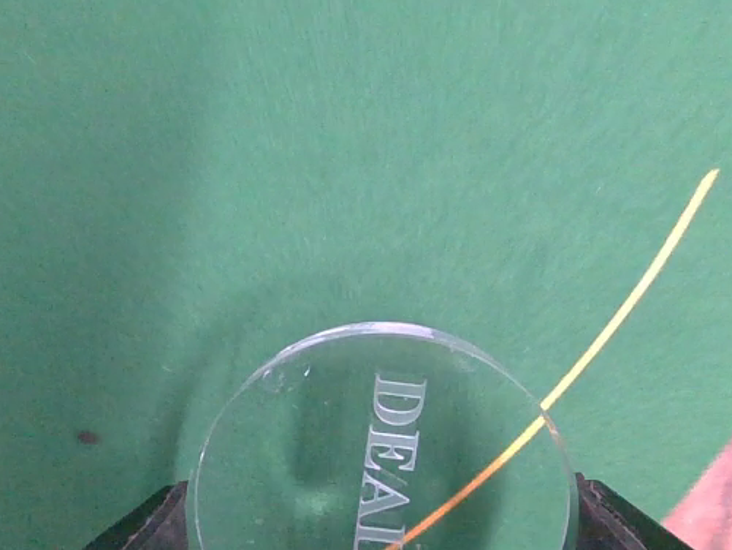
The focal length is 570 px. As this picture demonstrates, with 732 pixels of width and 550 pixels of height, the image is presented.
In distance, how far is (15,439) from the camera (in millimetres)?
108

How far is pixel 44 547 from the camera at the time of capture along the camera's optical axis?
10.9 centimetres

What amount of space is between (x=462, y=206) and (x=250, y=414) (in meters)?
0.056

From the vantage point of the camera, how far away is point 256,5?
10.9 cm

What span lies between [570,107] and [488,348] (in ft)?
0.164

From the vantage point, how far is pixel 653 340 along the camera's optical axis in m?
0.115

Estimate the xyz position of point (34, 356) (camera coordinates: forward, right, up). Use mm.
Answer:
(108, -63, -15)

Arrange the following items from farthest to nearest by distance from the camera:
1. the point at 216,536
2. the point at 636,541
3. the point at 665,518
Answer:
the point at 665,518, the point at 216,536, the point at 636,541

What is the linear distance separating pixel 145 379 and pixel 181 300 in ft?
0.055

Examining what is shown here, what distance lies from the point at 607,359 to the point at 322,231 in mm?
63

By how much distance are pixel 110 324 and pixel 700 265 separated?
0.118 m

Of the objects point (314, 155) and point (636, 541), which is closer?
point (636, 541)

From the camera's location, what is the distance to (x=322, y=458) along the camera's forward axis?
0.346 feet

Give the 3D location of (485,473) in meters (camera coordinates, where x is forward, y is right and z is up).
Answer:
(0.107, 0.023, -0.038)

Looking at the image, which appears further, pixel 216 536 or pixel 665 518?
pixel 665 518

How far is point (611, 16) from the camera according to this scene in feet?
0.370

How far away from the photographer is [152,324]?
0.109 meters

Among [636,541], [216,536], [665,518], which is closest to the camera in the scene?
[636,541]

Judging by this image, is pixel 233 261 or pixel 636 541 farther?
pixel 233 261

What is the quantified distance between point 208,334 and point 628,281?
3.32 inches

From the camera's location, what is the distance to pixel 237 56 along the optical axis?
0.357ft

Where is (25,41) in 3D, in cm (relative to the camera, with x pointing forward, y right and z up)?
(10.7, -6.1, 4.2)

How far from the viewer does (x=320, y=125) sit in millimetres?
110
